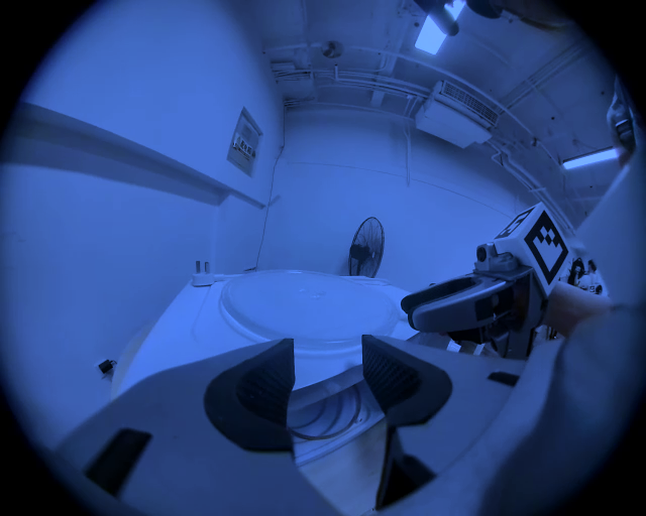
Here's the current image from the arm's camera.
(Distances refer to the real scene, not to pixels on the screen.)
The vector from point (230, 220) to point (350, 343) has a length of 1.5 m.
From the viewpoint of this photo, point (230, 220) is 1.3 m away.
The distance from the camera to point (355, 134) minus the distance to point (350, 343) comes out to 1.6 m.
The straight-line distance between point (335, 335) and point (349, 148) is 2.2 m.
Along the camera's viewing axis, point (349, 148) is 1.7 m out.
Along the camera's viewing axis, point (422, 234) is 1.8 m out.
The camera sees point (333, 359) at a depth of 0.1 m.
